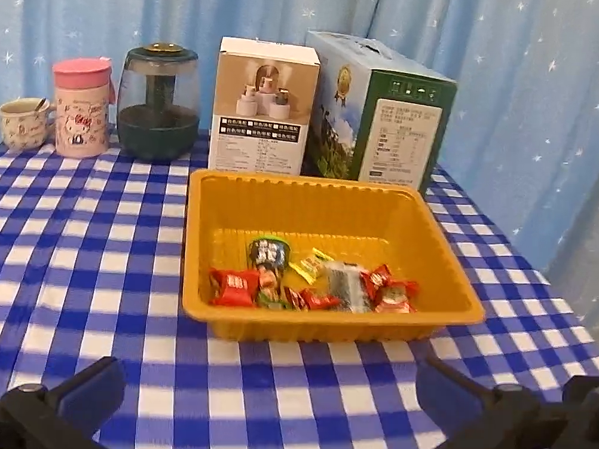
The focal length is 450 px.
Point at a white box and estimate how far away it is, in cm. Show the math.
Pixel: (265, 88)
Edge pixels: (214, 102), (310, 114)
Apparent size = √((310 − 214)² + (114 − 102)²) = 97 px
True size ≈ 13.2 cm
Distance from the camera = focal length × true size ÷ apparent size = 450 × 13.2 ÷ 97 = 61.2 cm
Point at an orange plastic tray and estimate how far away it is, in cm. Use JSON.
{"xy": [361, 223], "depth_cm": 53.6}
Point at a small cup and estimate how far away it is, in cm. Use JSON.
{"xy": [22, 124], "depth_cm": 58.7}
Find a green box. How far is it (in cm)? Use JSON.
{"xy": [381, 107], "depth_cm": 50.9}
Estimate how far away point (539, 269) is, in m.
1.07
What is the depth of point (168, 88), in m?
0.59
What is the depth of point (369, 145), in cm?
53.8
